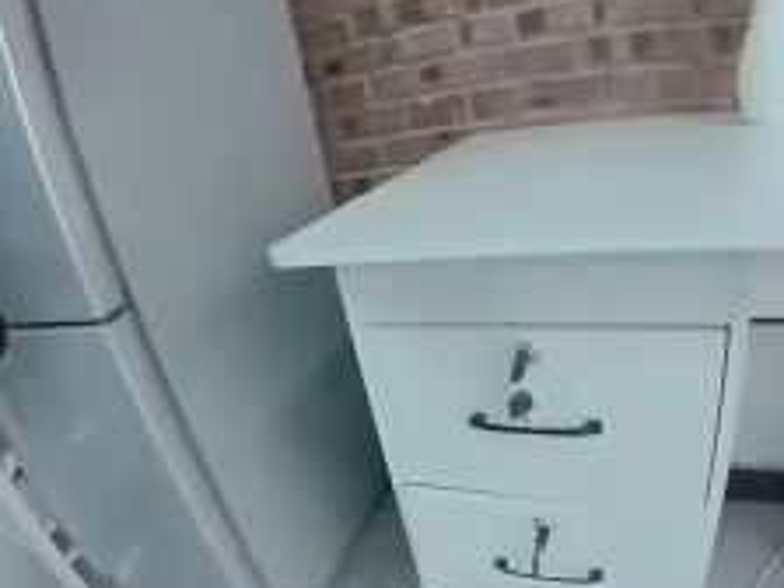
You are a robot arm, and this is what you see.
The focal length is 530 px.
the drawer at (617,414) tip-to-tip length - 0.30 m
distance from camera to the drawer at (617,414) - 0.41 m
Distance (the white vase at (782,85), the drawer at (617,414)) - 0.48 m
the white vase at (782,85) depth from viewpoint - 0.53 m
